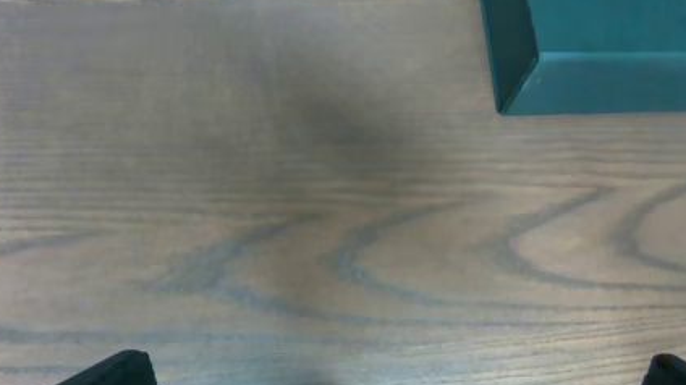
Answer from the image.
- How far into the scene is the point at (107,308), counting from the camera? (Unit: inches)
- Its depth is about 13.6 inches.
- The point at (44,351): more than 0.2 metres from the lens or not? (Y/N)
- Y.
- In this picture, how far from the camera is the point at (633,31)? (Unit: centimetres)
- It's 31.9 centimetres away.
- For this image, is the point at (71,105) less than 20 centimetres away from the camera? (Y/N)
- N.
